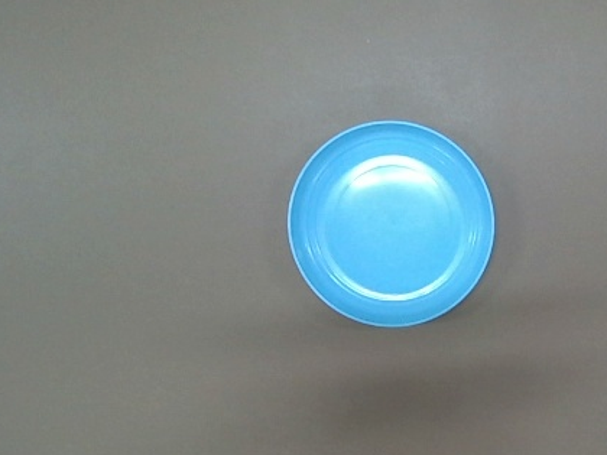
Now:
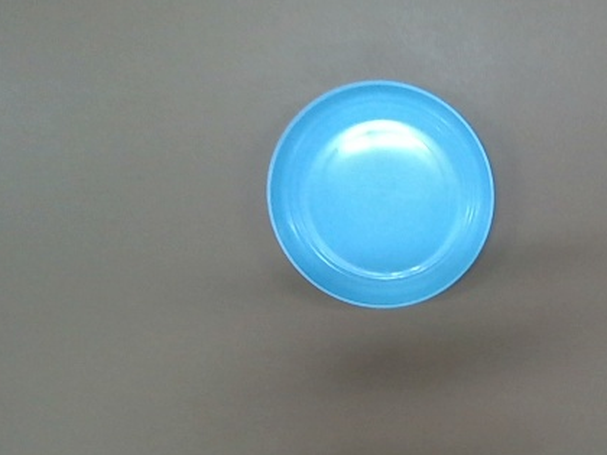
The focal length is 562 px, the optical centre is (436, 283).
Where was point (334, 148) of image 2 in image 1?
[348, 180]
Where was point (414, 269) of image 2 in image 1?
[420, 291]
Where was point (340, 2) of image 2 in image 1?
[356, 52]
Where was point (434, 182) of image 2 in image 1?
[439, 212]
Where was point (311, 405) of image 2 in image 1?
[323, 419]
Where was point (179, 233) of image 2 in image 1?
[206, 257]
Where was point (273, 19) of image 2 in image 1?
[297, 67]
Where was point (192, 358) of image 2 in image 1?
[214, 374]
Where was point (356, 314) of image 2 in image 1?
[366, 333]
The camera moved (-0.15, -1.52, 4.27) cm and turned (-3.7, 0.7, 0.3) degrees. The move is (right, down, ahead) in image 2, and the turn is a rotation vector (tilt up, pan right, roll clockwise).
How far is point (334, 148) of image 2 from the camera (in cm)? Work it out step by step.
Match in image 1: (348, 180)
Lens distortion: small
Corrected for the turn = (348, 180) rotated by (3.7, -0.7, -0.3) degrees = (339, 142)
Parallax in y = 142 - 148 = -6 px, too small to triangulate
Estimated depth ≈ 49.5 cm
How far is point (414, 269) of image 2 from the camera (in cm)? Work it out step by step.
Match in image 1: (420, 291)
Lens distortion: small
Corrected for the turn = (420, 291) rotated by (3.7, -0.7, -0.3) degrees = (413, 255)
Parallax in y = 255 - 269 = -14 px
Pixels from centre = 255 - 283 = -28 px
Depth = (focal length · move down - pixels from centre · move ahead) / parallax = (562 · (-1.52) - (-28) · 4.27) / (-14) = (-854.24 - (-119.56)) / (-14) = -734.68 / (-14) = 52.5 cm
